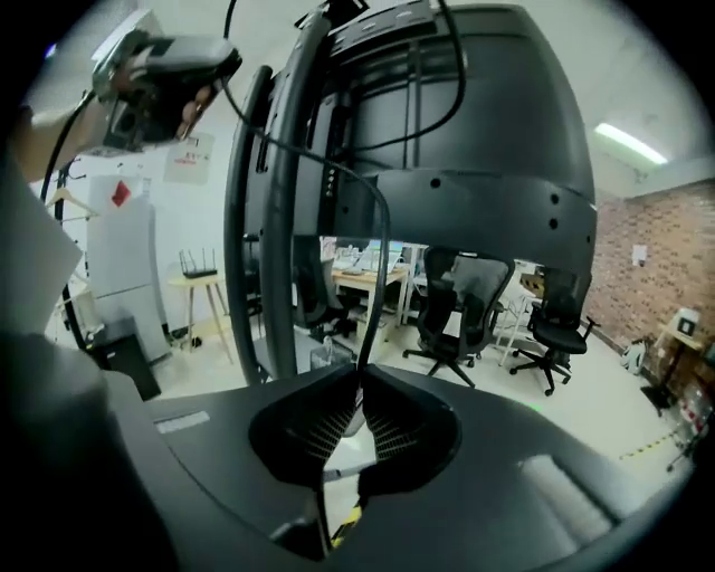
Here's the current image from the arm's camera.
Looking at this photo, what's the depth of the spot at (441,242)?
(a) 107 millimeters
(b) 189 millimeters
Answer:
b
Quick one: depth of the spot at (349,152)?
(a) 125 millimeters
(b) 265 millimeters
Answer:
b
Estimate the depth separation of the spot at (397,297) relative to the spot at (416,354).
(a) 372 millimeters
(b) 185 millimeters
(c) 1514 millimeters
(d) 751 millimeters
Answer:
d
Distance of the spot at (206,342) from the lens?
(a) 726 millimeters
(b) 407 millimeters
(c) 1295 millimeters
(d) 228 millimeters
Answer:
c
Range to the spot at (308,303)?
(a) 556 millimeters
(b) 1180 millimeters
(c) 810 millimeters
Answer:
b
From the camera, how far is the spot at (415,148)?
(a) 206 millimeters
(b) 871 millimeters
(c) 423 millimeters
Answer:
a
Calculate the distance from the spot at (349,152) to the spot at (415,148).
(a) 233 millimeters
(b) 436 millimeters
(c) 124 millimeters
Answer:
c
